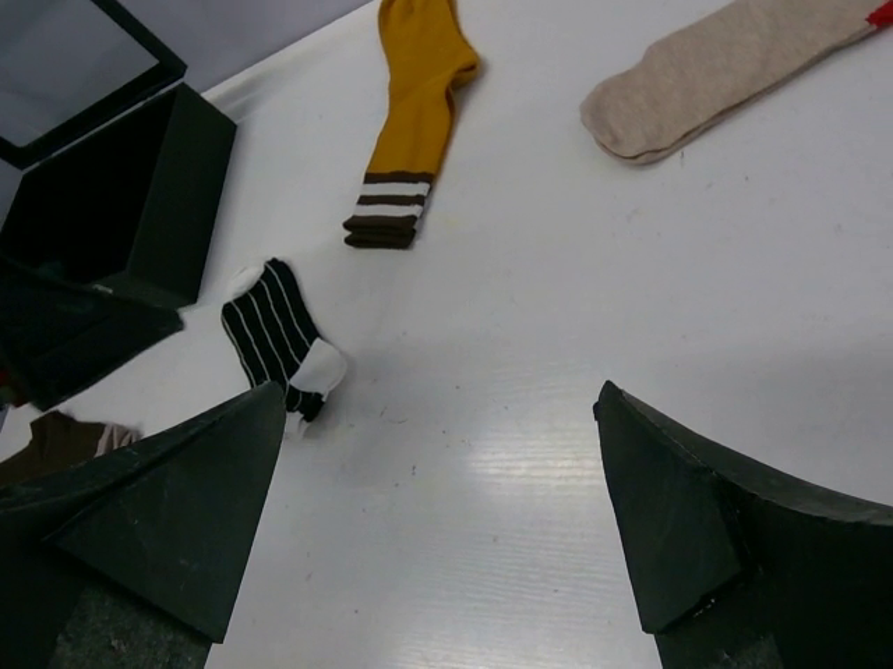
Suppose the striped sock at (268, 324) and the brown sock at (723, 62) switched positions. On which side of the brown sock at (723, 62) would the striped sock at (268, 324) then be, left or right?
right

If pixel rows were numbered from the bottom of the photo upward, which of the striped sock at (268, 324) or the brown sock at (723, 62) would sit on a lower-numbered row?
the striped sock

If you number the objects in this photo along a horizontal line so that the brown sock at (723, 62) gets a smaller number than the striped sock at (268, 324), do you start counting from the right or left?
right

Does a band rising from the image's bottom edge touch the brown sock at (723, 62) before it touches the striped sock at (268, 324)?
no

